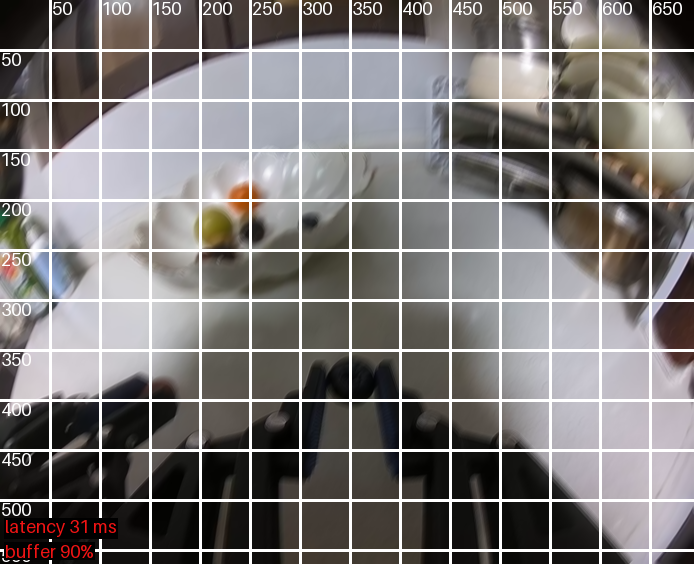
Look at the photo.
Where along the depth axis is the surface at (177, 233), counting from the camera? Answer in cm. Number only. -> 29.3
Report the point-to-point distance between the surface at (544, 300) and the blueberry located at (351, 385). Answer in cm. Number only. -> 20.4
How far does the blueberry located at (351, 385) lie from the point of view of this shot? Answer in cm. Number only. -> 11.4
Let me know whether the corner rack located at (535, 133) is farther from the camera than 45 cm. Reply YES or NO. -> NO.
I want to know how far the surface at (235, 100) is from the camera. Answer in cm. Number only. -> 29.0
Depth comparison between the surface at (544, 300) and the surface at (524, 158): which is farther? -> surface at (524, 158)
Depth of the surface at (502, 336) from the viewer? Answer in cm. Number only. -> 18.3
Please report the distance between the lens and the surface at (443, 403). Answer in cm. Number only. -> 15.5
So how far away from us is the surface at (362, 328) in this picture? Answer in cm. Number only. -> 20.3
